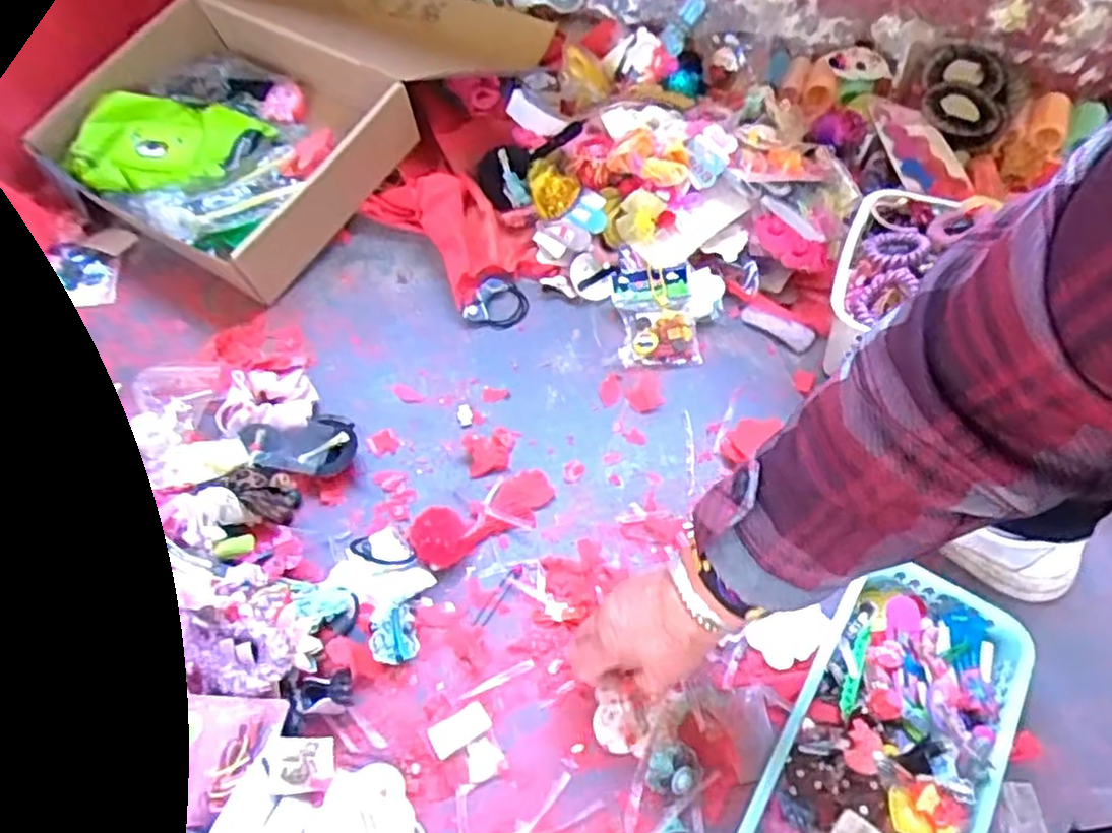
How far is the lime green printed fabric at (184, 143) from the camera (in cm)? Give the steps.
Endpoints: (88, 113), (274, 139)
True size ≈ 20.6 cm
Size in the image = √((274 - 88)² + (139 - 113)²) = 188 px
Focal length ≈ 710 px
Distance from the camera = focal length × true size / size in the image = 710 × 20.6 / 188 = 77.8 cm
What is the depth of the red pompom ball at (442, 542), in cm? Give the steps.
Endpoints: (438, 506), (438, 571)
True size ≈ 5.3 cm
Size in the image = 571 - 506 = 65 px
Distance from the camera = focal length × true size / size in the image = 710 × 5.3 / 65 = 57.9 cm
